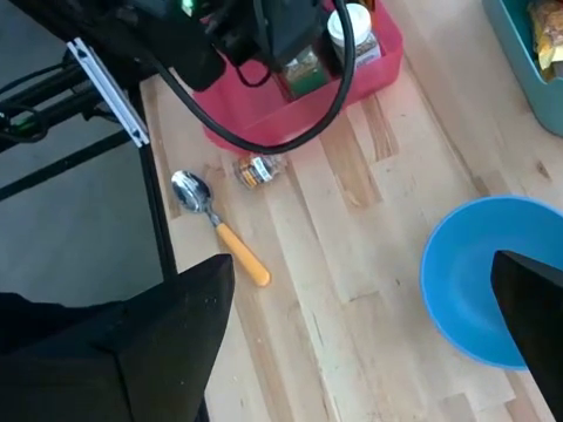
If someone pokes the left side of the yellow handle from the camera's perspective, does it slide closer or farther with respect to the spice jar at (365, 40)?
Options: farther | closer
closer
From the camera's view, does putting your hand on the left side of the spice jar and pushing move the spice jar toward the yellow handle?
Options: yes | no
no
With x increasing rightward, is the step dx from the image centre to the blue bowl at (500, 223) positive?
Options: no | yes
yes
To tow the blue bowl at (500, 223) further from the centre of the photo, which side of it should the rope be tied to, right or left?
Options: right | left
right
